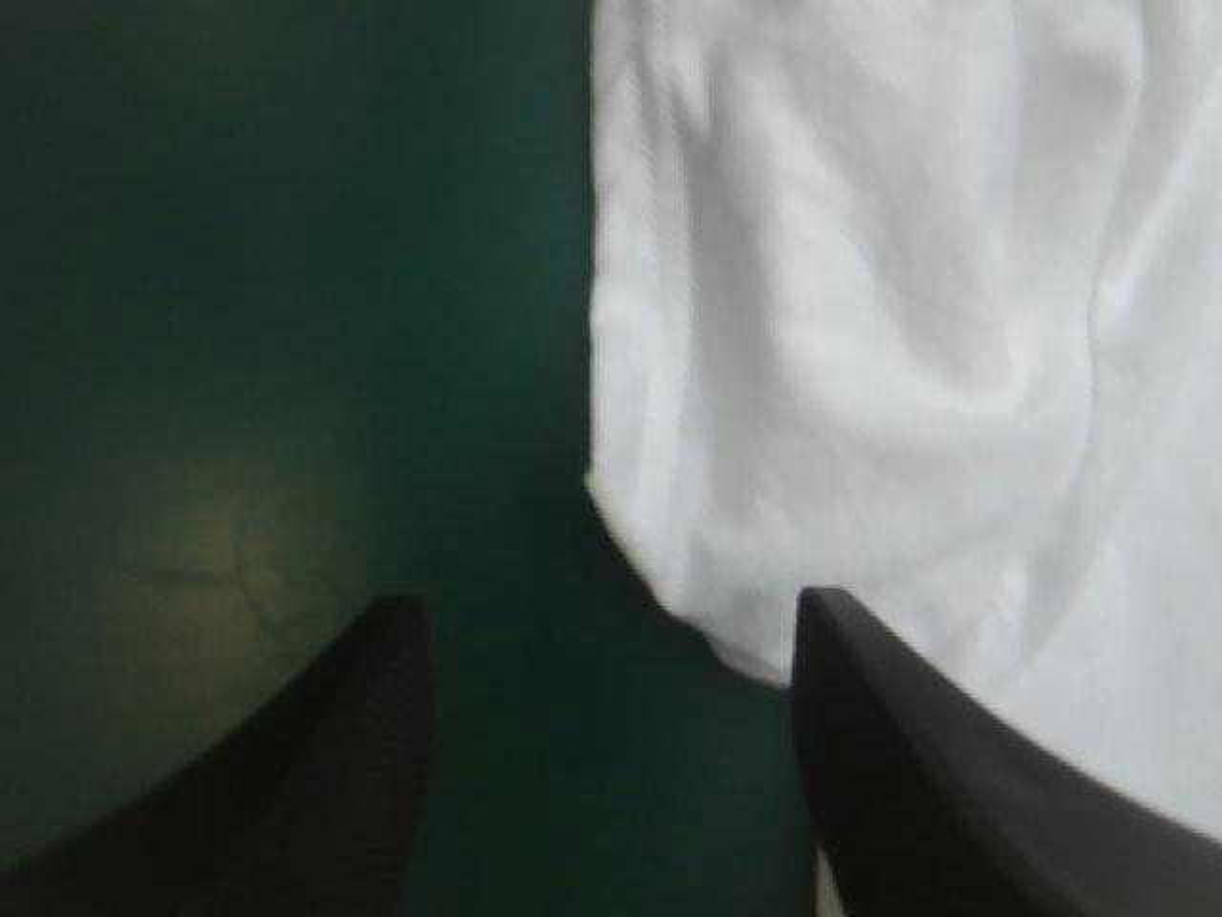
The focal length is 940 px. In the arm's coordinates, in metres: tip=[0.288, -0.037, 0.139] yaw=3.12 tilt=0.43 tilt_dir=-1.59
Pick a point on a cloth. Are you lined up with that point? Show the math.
Cloth: pixel (905, 314)
Spot straight below the gripper: (614, 594)
Gap right in the image: about 0.054 m
Gap up in the image: about 0.051 m
Image right, in the arm's axes = (cos(yaw), sin(yaw)) = (cos(3.12), sin(3.12)) = (-1.000, 0.022)
Image up, in the arm's axes = (-sin(yaw), cos(yaw)) = (-0.022, -1.000)
Move = gap right * image right + gap up * image up = 0.054 * (-1.000, 0.022) + 0.051 * (-0.022, -1.000) = (-0.055, -0.050) m
Goal = tip + move = (0.288, -0.037) + (-0.055, -0.050) = (0.233, -0.087) m
Length of the move = sqrt((-0.055)^2 + (-0.050)^2) = 0.074 m
Lined up (within 0.02 m)? 0.074 >= 0.02, so no
